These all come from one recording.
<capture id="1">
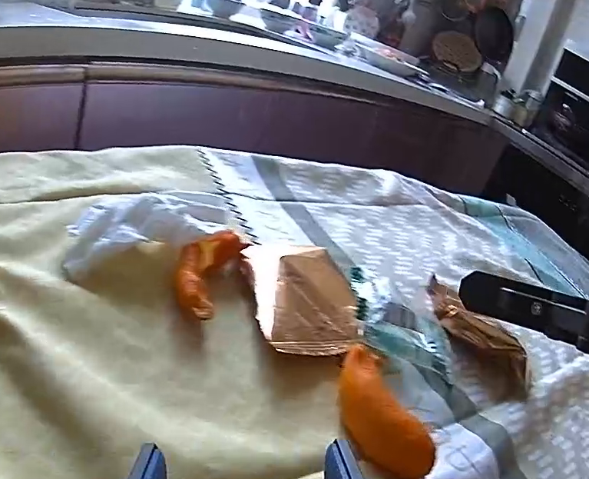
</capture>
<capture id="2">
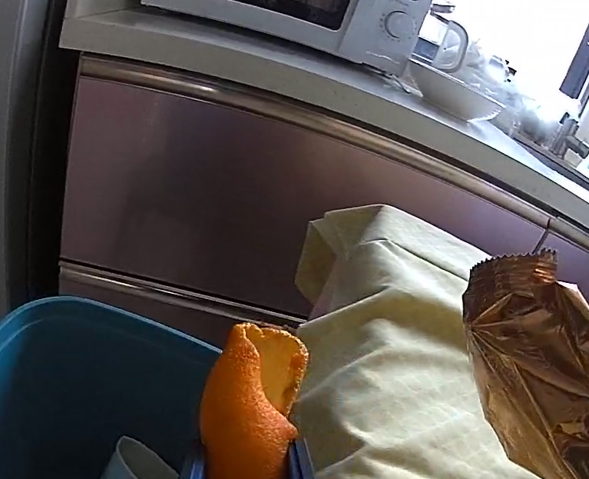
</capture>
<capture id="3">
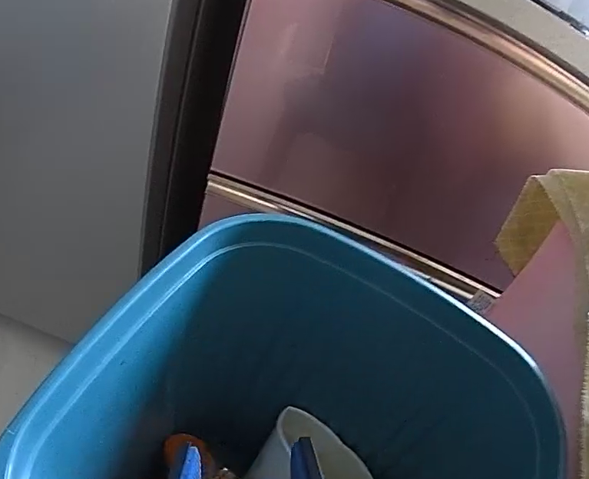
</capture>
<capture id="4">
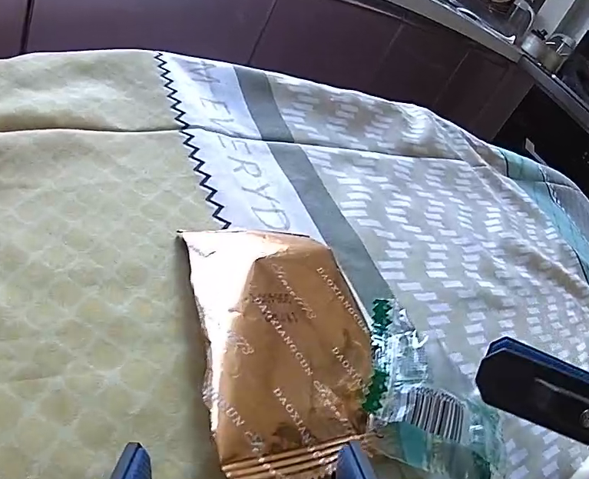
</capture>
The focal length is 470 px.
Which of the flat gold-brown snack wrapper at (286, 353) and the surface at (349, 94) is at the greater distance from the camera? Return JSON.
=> {"estimate": "surface at (349, 94)"}
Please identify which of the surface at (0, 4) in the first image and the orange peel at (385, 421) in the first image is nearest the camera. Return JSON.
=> {"estimate": "orange peel at (385, 421) in the first image"}
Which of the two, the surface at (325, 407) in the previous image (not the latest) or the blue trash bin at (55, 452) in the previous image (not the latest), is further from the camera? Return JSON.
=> {"estimate": "surface at (325, 407) in the previous image (not the latest)"}
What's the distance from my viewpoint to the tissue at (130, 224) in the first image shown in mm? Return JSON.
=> {"estimate_mm": 254}
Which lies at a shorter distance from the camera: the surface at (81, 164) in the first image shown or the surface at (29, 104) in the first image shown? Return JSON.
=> {"estimate": "surface at (81, 164) in the first image shown"}
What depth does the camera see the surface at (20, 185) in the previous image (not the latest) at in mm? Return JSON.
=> {"estimate_mm": 573}
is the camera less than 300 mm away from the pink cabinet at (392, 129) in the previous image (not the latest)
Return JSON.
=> {"estimate": false}
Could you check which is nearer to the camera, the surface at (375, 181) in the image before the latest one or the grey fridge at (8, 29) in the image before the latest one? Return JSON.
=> {"estimate": "grey fridge at (8, 29) in the image before the latest one"}
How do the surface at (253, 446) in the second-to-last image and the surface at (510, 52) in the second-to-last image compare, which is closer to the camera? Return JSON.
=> {"estimate": "surface at (253, 446) in the second-to-last image"}
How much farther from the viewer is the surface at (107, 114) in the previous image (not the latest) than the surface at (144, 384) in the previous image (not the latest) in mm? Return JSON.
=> {"estimate_mm": 298}
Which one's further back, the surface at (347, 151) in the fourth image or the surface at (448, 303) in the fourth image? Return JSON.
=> {"estimate": "surface at (347, 151) in the fourth image"}
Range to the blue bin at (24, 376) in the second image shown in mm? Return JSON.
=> {"estimate_mm": 277}
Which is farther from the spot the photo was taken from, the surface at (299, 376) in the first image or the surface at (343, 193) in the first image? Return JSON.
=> {"estimate": "surface at (343, 193) in the first image"}
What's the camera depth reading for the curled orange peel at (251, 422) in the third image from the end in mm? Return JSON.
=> {"estimate_mm": 111}
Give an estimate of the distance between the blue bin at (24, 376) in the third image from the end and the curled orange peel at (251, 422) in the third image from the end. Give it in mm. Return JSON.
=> {"estimate_mm": 245}
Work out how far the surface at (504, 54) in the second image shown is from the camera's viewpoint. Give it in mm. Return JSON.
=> {"estimate_mm": 1161}
